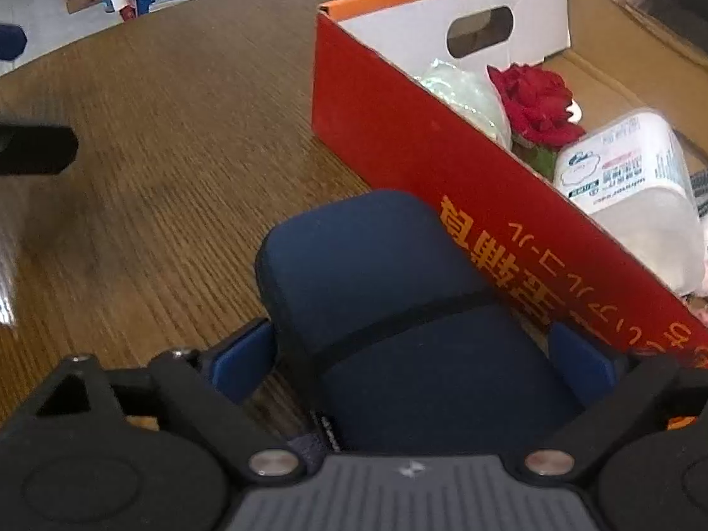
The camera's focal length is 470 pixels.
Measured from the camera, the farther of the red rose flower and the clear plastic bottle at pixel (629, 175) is the red rose flower.
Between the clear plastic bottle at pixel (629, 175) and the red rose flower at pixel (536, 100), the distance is 7.0cm.
